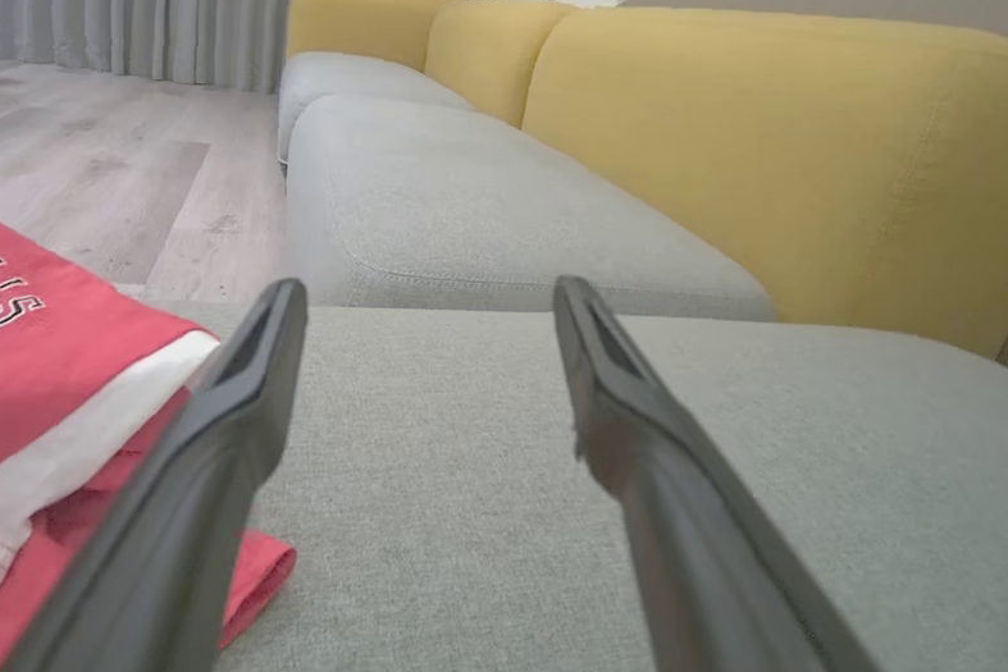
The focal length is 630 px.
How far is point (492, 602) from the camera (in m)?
0.226
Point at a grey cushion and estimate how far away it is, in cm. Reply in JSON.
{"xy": [445, 211], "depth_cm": 74.5}
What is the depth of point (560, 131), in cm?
148.7
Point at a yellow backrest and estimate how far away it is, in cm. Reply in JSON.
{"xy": [861, 147], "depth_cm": 72.6}
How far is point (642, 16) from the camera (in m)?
1.285
